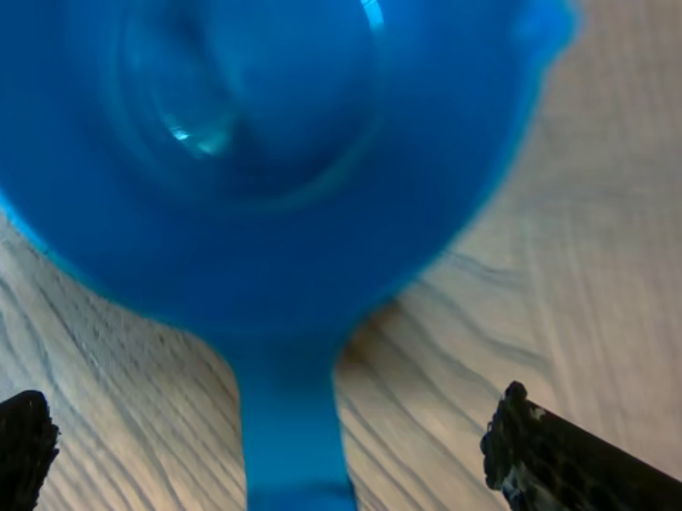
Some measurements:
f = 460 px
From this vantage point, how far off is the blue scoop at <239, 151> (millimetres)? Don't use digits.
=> one hundred eighteen millimetres
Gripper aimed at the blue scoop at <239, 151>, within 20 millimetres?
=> no
